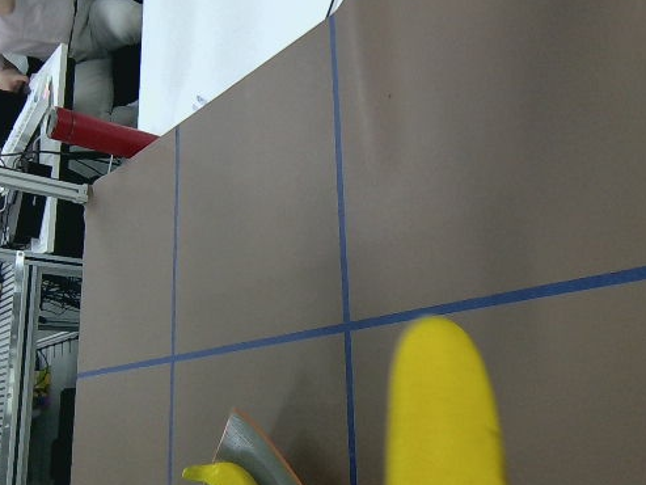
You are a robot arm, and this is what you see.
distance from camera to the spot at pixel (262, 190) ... 85cm
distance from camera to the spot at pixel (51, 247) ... 188cm
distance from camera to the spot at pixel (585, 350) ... 47cm
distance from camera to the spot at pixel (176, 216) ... 104cm
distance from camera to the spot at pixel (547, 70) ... 54cm
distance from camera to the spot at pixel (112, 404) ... 112cm
